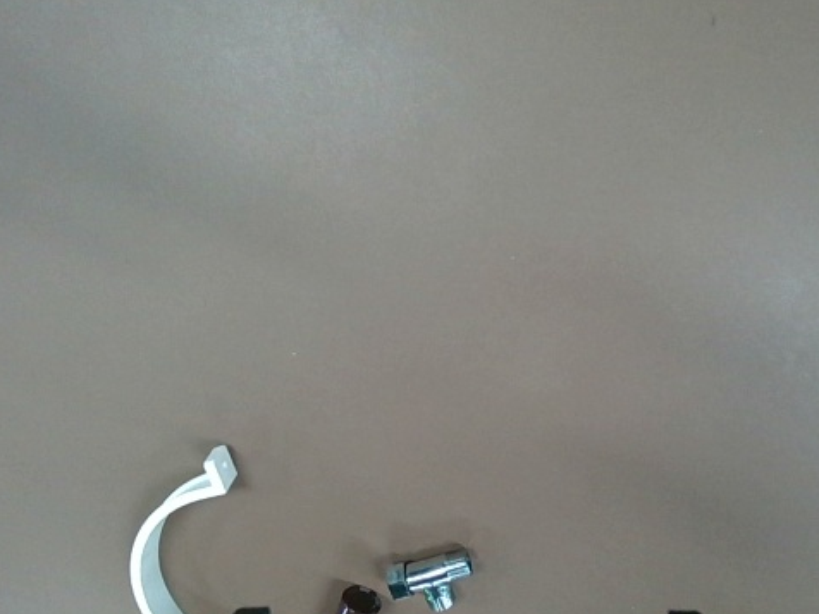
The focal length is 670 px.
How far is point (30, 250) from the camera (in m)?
0.41
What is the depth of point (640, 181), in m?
0.40
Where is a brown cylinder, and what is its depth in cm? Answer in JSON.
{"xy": [358, 607], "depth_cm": 46.7}
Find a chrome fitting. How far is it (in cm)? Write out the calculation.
Pixel: (427, 577)
Opposite edges: (391, 594), (469, 574)
Size in the image = √((469 − 391)² + (594 − 574)²) = 81 px
Real size ≈ 5.6 cm
Depth = focal length × real size ÷ size in the image = 670 × 5.6 ÷ 81 = 46.3 cm
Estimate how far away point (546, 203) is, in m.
0.40
